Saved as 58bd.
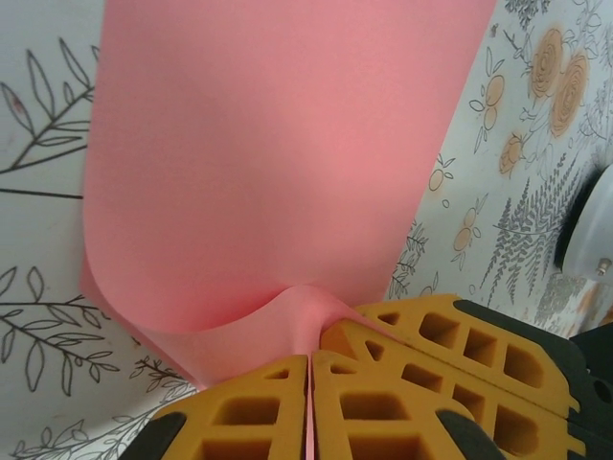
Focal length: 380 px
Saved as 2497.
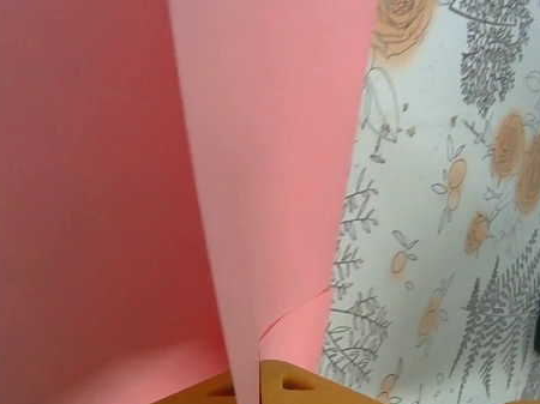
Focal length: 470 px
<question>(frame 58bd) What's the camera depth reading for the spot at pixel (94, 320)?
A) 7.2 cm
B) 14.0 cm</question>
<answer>A</answer>
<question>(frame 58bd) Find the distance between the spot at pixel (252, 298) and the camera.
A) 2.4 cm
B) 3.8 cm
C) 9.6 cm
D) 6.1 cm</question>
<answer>C</answer>
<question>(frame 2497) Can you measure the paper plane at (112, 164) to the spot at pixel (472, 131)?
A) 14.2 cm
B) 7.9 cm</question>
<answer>A</answer>
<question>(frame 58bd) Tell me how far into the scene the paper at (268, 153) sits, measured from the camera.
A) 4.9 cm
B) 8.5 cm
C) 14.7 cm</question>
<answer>B</answer>
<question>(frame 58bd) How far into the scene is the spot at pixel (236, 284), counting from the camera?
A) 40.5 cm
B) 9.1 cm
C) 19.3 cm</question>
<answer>B</answer>
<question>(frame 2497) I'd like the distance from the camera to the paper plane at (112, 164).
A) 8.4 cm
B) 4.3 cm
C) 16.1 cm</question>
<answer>A</answer>
